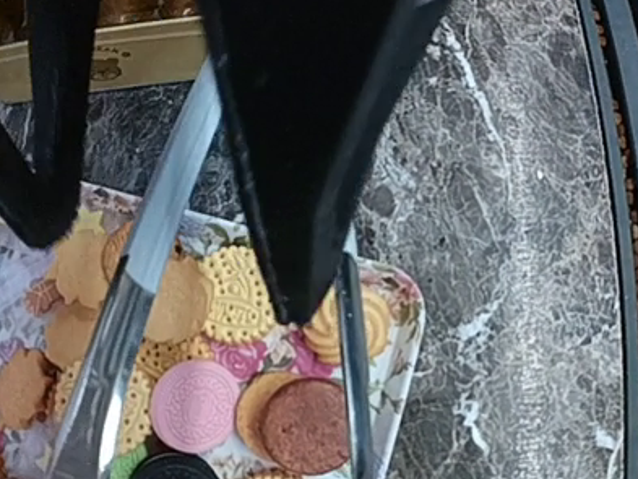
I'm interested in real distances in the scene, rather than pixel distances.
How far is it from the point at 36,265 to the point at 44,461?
10.3 centimetres

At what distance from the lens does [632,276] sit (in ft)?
0.872

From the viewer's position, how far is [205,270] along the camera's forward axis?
26.3cm

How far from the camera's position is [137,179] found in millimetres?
292

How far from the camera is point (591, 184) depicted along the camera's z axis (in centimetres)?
27.9

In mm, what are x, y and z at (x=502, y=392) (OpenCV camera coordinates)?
(90, 75, 257)

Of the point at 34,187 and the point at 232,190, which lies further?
the point at 232,190

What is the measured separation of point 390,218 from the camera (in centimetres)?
28.0

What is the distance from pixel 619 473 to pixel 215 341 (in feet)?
0.717

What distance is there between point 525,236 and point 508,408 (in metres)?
0.088

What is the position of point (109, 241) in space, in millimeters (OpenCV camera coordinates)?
(-105, 1, 266)

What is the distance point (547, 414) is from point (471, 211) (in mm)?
111

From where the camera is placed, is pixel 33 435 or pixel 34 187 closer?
pixel 34 187

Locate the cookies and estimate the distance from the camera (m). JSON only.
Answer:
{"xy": [195, 406], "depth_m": 0.239}

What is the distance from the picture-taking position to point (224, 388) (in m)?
0.248

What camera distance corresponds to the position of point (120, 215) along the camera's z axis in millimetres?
281

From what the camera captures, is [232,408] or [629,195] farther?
[629,195]

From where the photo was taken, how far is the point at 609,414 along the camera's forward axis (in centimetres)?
25.0
